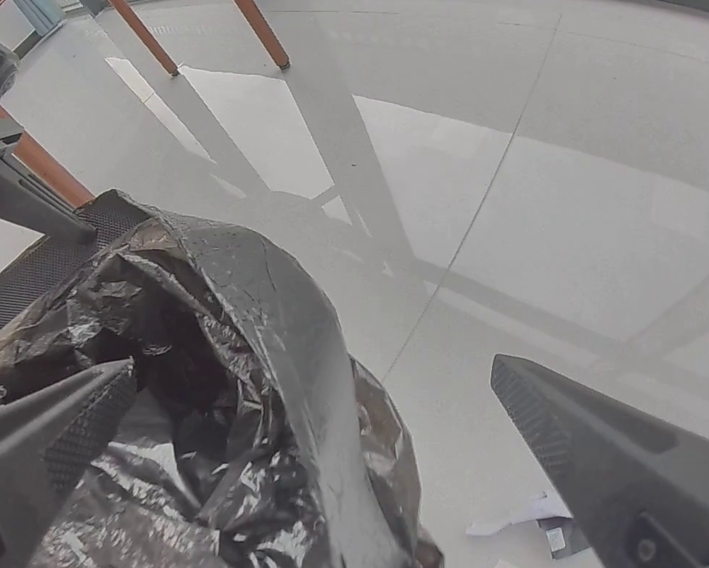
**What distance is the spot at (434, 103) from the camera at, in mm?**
470

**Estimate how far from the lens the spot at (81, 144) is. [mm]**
752

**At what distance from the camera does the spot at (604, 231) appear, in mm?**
346

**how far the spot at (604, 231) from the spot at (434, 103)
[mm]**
274

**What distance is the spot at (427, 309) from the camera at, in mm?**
378

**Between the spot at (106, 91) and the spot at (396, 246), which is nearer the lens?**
spot at (396, 246)

